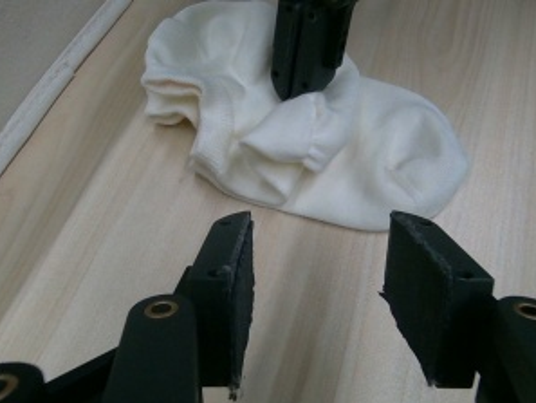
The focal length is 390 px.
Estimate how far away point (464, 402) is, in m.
0.141
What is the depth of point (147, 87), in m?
0.180
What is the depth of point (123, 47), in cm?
20.1
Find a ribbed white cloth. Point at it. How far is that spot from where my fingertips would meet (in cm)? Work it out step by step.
Where the fingertips would meet: pixel (320, 243), depth ≈ 11.4 cm
Ribbed white cloth: pixel (338, 156), depth ≈ 18.0 cm
Forward = object depth - fingertip depth = 18.0 - 11.4 = 6.6 cm
Right of the fingertips ≈ 1.4 cm
Down from the fingertips ≈ -3.5 cm
Total distance = sqrt(forward^2 + right^2 + down^2) = sqrt(6.6^2 + 1.4^2 + (-3.5)^2) = 7.6 cm
